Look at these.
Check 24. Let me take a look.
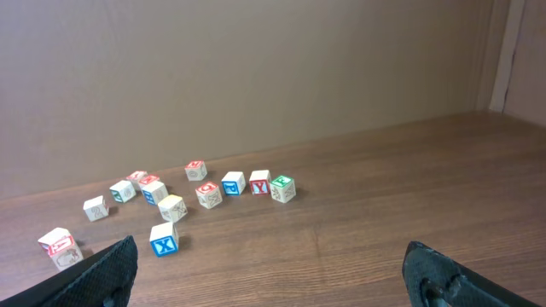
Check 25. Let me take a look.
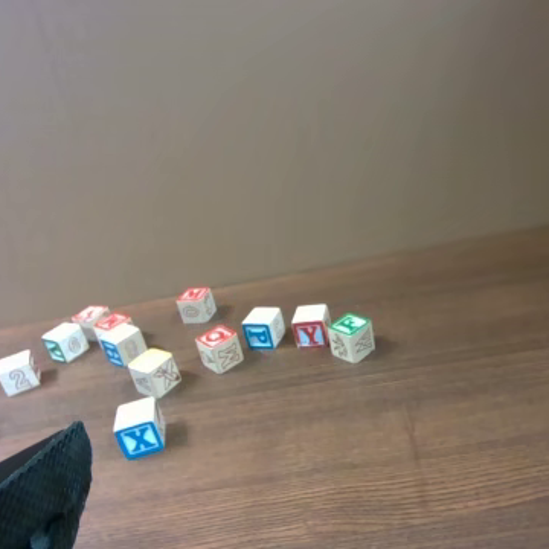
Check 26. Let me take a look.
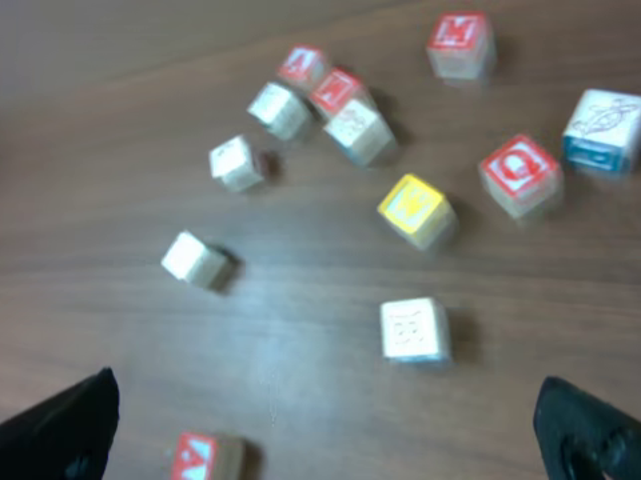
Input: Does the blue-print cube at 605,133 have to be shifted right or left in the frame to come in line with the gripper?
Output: Left.
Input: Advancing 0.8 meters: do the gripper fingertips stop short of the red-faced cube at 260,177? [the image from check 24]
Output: No.
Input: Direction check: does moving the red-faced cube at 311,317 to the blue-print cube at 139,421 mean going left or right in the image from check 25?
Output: Left.
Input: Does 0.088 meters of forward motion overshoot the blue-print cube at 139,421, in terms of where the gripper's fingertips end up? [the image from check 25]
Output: No.
